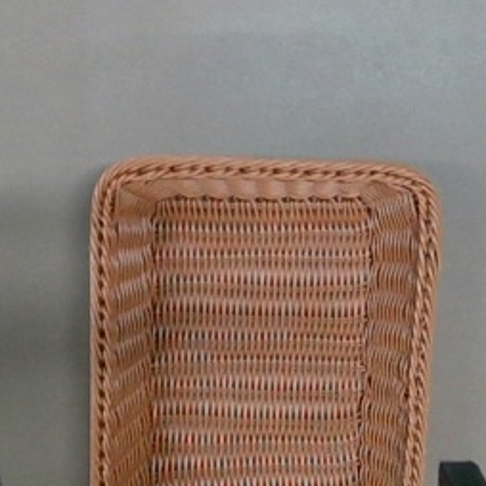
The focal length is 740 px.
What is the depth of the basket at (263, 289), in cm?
53.1
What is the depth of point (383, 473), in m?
0.579
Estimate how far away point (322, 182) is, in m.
0.548
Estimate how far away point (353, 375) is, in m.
0.591
